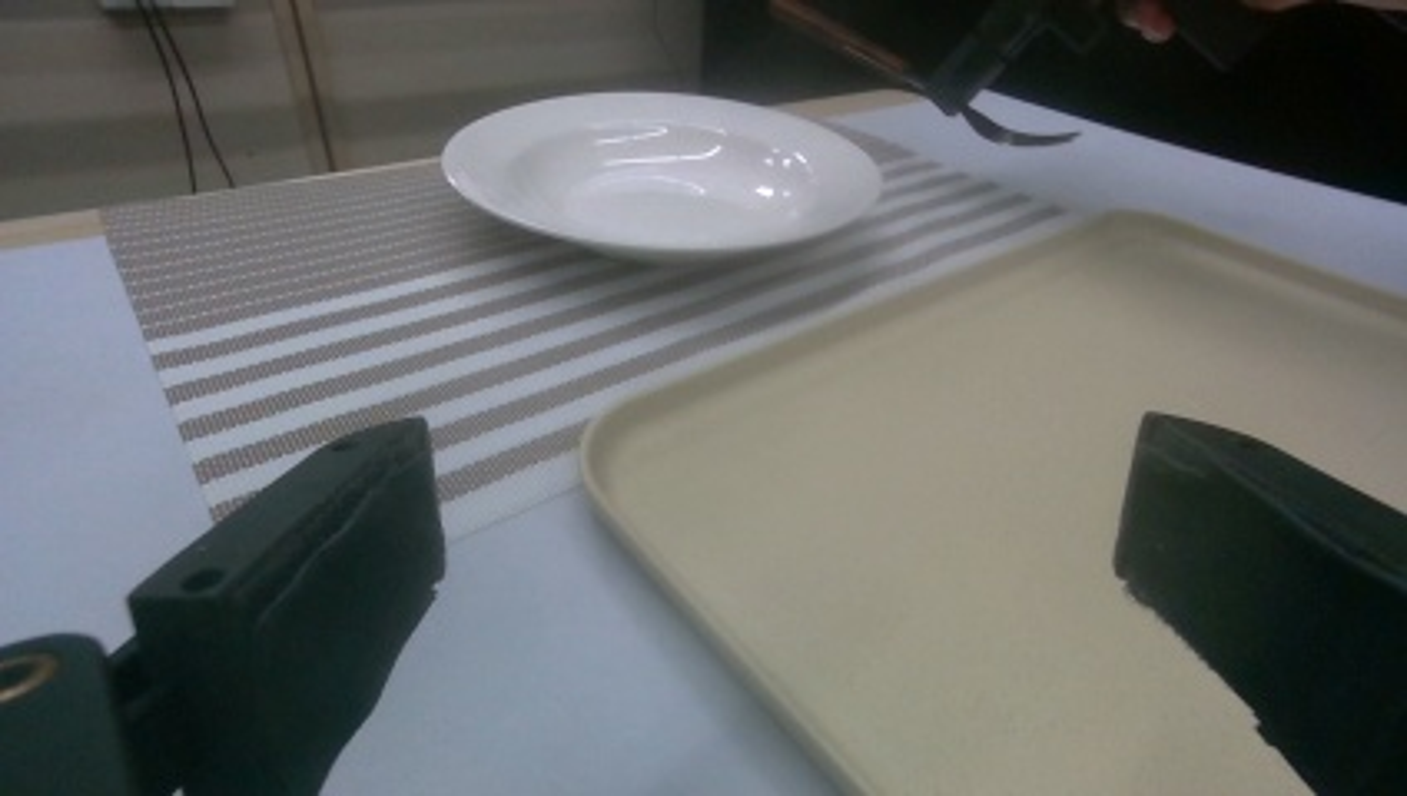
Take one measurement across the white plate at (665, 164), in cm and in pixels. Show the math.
Actual size: about 20.7 cm
Opposite edges: (443, 175), (881, 175)
Apparent size = 881 - 443 = 438 px
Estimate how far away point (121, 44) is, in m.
1.073
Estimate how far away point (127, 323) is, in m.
0.271
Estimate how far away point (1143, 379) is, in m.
0.284
